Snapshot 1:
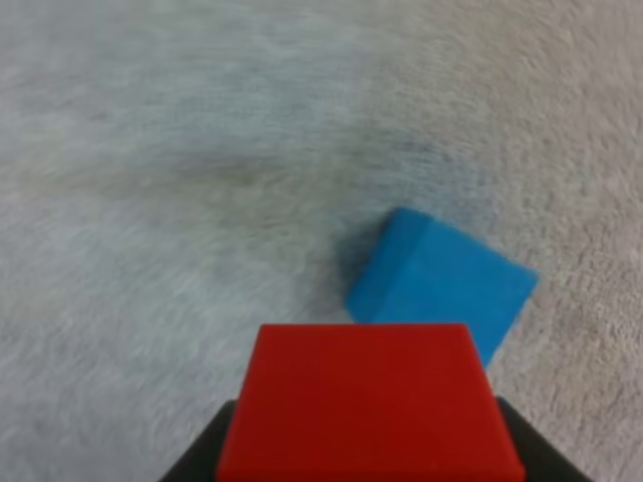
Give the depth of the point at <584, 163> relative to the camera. around 8.9 inches
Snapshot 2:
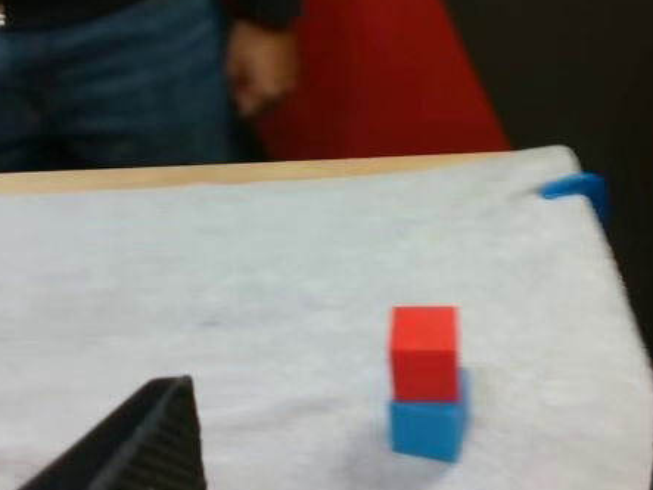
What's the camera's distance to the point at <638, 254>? around 52.8 inches
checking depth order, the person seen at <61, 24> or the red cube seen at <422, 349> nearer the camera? the red cube
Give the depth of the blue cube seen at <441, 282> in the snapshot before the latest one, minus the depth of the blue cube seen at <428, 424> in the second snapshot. -12.9 inches
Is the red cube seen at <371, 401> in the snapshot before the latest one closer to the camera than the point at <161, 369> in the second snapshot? yes
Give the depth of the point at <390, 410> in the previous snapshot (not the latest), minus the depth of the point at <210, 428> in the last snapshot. -18.7 inches
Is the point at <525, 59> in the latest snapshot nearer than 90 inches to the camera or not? yes
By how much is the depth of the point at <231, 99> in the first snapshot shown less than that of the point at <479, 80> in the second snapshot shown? 42.9 inches
